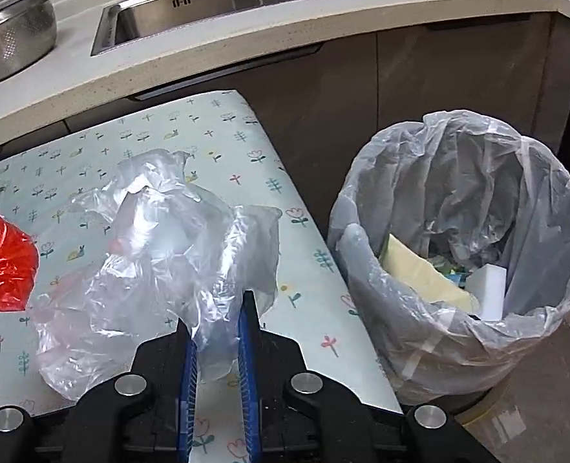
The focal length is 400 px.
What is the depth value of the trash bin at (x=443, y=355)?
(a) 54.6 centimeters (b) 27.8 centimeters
b
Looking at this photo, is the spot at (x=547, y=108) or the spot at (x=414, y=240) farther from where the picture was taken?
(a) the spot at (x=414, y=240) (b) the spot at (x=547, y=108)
b
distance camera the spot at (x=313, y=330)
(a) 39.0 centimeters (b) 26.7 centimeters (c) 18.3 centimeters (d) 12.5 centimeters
b
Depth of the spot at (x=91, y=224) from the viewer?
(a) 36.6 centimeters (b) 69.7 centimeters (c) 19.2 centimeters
a
